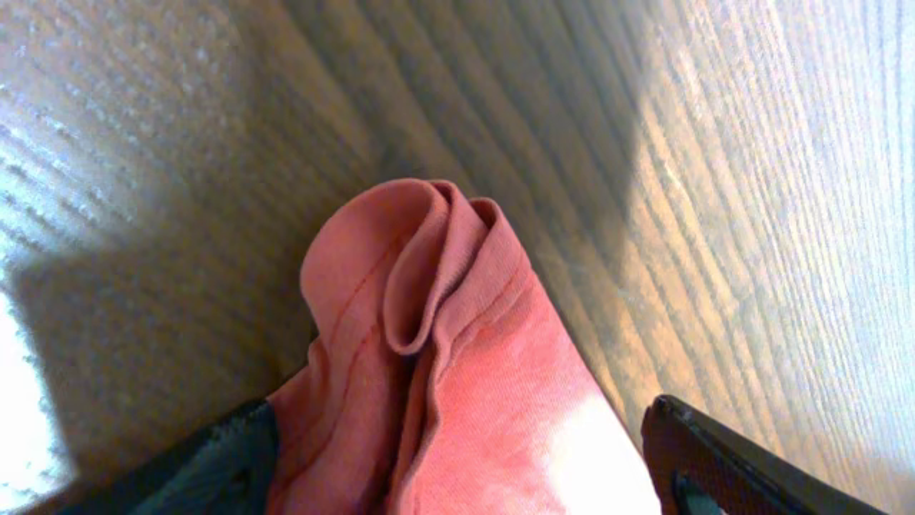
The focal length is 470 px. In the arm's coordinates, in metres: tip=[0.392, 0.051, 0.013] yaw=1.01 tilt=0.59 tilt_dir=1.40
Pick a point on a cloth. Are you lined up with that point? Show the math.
Cloth: pixel (411, 252)
Going straight down, the gripper lands at: (436, 401)
Error right in the image ≈ -0.004 m
Error up in the image ≈ 0.034 m
Image right, in the arm's axes = (cos(yaw), sin(yaw)) = (cos(1.01), sin(1.01)) = (0.532, 0.847)
Image up, in the arm's axes = (-sin(yaw), cos(yaw)) = (-0.847, 0.532)
Move = error right × image right + error up × image up = -0.004 × (0.532, 0.847) + 0.034 × (-0.847, 0.532) = (-0.031, 0.015) m
Goal = tip + move = (0.392, 0.051) + (-0.031, 0.015) = (0.361, 0.066) m
Length of the move = √((-0.031)² + 0.015²) = 0.034 m
Lined up (within 0.02 m)? 0.034 ≥ 0.02, so no
